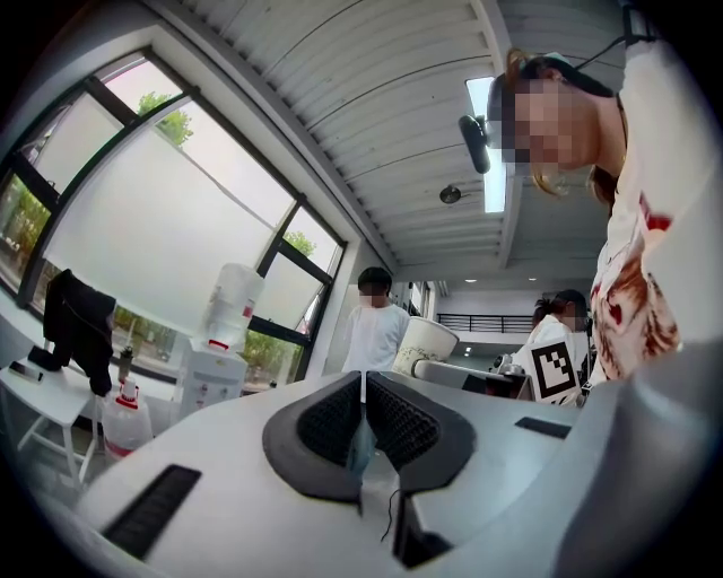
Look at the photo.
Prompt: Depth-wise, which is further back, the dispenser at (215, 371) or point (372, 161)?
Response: Point (372, 161)

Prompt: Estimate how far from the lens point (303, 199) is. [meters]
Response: About 1.822m

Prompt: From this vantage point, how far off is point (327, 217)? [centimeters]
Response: About 210.6cm

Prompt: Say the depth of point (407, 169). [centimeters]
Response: About 156.0cm

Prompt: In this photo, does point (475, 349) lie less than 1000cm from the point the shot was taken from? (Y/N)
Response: Y

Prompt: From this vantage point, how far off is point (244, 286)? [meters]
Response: About 0.828m

